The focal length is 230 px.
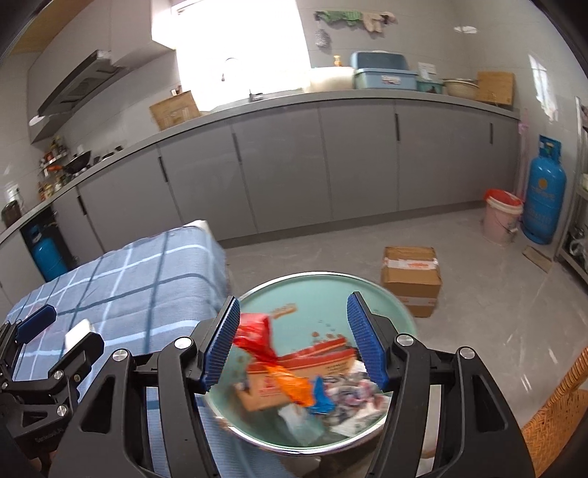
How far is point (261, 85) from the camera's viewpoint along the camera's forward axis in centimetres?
130.4

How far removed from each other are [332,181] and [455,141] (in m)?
0.834

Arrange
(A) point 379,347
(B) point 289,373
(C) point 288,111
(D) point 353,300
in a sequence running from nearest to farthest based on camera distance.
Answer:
(A) point 379,347, (D) point 353,300, (B) point 289,373, (C) point 288,111

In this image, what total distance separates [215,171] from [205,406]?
43.12 inches

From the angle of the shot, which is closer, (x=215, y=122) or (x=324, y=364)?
(x=324, y=364)

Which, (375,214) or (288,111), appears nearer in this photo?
(288,111)

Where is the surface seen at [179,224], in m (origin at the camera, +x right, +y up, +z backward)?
(-0.650, 0.101, -1.216)

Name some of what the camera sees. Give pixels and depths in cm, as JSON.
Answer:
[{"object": "green bin", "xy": [331, 294], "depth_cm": 28.8}]

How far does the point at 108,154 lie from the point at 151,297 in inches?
60.61

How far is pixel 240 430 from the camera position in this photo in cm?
12.8

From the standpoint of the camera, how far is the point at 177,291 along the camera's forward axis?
29.3 centimetres

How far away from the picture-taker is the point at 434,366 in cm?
6.0

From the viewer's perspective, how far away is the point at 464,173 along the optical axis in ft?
3.582

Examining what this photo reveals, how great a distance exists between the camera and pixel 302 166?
108.5 cm

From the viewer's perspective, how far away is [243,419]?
180 millimetres

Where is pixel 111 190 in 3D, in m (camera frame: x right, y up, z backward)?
(-1.128, 0.318, -1.068)

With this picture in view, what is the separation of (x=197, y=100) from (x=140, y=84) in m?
0.575

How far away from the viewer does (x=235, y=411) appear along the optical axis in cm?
18.0
